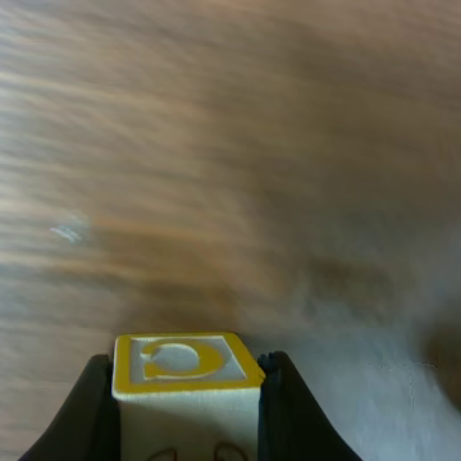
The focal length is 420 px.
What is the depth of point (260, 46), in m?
0.087
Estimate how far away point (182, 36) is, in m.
0.084
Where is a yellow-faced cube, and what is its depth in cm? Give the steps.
Position in the image: (187, 375)
Edge pixels: (114, 396), (259, 396)
Size in pixels = 259 - 114 = 145 px
True size: about 2.6 cm
Distance = focal length * true size / size in pixels = 420 * 2.6 / 145 = 7.5 cm
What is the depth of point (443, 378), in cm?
12.0
